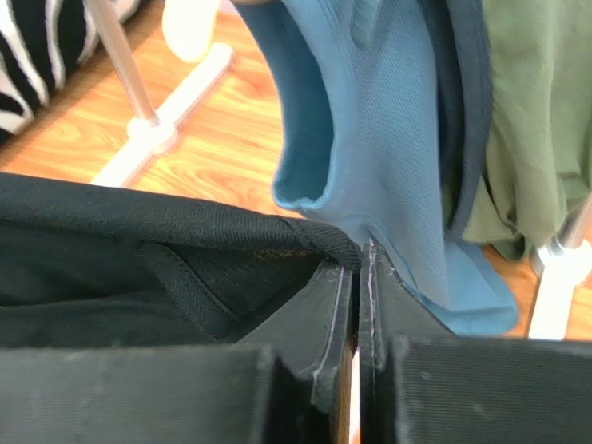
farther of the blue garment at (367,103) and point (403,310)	The blue garment at (367,103).
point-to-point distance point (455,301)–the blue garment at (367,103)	25.8 centimeters.
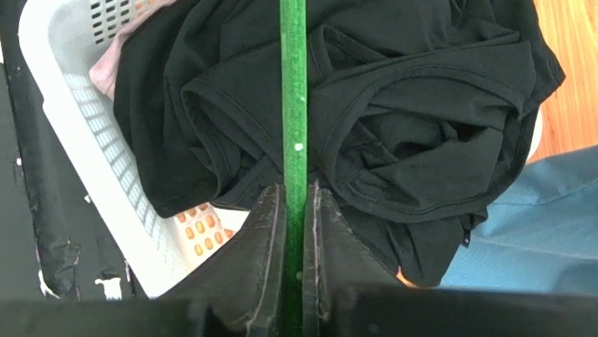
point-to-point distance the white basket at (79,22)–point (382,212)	23.4 centimeters.
